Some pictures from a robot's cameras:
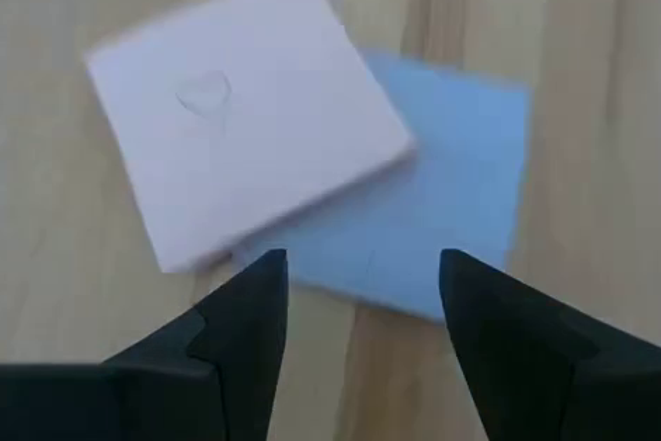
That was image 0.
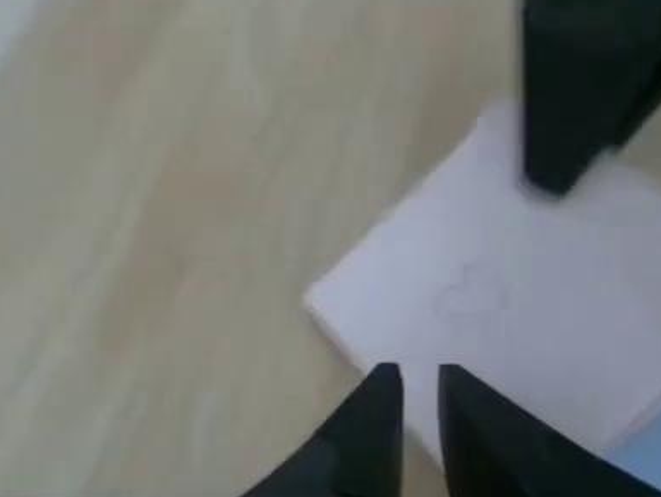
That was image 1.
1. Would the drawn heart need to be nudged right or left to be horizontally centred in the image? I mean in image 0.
right
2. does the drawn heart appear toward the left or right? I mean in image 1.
right
